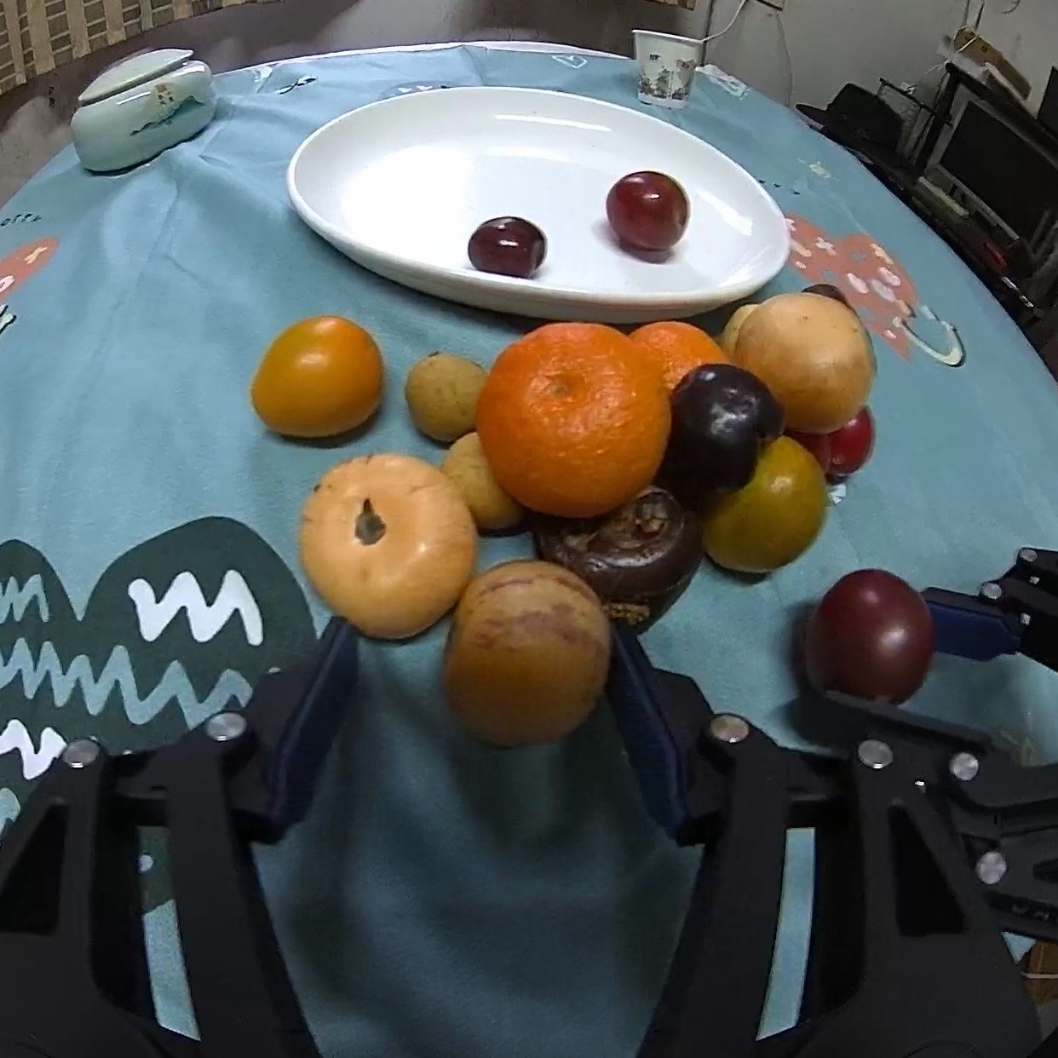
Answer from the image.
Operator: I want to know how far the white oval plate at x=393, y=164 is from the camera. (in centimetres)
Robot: 25.8 centimetres
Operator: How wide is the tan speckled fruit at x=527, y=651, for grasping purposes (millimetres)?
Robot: 33 millimetres
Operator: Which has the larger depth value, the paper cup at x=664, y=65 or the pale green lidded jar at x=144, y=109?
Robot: The paper cup
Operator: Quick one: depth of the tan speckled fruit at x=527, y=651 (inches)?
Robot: 3.7 inches
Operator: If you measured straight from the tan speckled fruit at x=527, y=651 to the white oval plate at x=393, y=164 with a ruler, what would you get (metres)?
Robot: 0.280 metres
